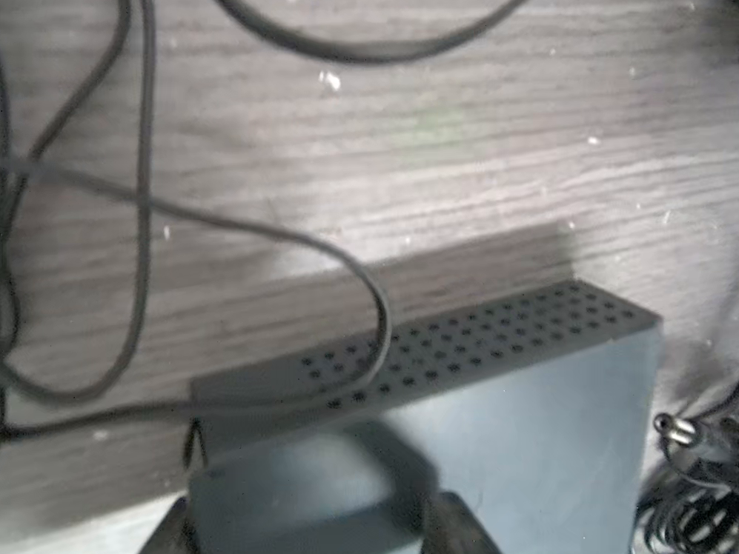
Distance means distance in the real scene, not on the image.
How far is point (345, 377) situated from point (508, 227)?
0.053m

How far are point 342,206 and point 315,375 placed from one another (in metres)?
0.032

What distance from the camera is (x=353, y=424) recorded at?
88 millimetres

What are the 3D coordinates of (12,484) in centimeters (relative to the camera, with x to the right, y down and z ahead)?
(-6.7, 3.6, 8.8)

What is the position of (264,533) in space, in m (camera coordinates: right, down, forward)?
(-0.018, 0.040, 0.085)

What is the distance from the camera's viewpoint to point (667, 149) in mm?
137

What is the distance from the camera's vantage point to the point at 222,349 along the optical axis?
3.90 inches

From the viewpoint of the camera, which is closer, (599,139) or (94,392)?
(94,392)

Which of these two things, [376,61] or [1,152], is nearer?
[1,152]

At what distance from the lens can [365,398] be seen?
0.093 metres

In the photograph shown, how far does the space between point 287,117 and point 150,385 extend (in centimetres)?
5.5

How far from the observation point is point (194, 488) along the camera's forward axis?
0.079 m

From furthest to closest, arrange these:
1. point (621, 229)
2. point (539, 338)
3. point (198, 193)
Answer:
point (621, 229), point (539, 338), point (198, 193)

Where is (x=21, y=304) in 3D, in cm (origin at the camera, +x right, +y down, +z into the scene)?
(-6.0, 0.4, 7.9)

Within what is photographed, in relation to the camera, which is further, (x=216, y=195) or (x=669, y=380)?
(x=669, y=380)

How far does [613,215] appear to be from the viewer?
136mm

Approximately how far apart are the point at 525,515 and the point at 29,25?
0.126 metres

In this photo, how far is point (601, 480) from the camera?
0.121 metres

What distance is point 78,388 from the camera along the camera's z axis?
88 millimetres

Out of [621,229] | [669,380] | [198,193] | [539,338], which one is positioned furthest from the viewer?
[669,380]

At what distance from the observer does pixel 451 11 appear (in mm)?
98

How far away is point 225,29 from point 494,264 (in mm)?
78

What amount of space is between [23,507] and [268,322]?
0.057 m
